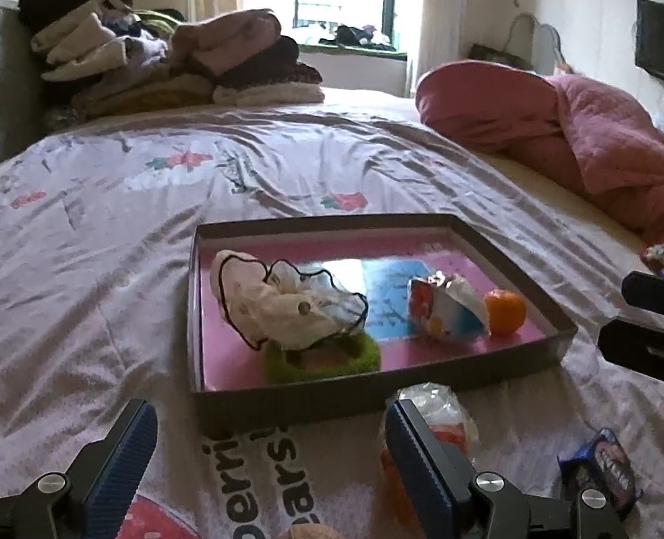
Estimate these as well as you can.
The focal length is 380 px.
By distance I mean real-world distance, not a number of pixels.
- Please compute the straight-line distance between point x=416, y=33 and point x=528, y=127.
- About 2366 mm
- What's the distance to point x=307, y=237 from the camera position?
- About 411 mm
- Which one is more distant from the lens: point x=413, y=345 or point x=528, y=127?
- Point x=528, y=127
